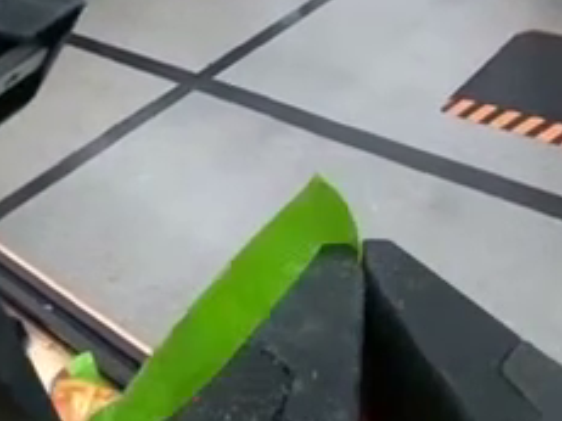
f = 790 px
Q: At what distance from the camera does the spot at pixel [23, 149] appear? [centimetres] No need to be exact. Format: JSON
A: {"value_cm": 227}
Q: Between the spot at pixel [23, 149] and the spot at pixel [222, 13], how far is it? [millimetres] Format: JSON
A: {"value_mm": 891}
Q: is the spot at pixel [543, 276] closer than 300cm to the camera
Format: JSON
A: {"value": true}
